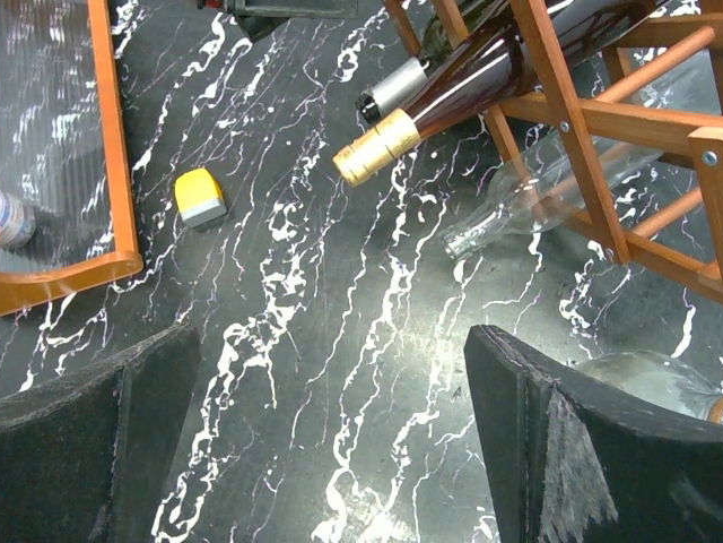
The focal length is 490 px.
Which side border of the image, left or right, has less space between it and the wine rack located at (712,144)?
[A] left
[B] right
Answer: [B]
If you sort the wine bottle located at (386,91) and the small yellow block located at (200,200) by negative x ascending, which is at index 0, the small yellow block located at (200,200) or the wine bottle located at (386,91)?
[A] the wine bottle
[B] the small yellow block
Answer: [A]
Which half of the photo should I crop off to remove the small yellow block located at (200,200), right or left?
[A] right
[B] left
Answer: [B]
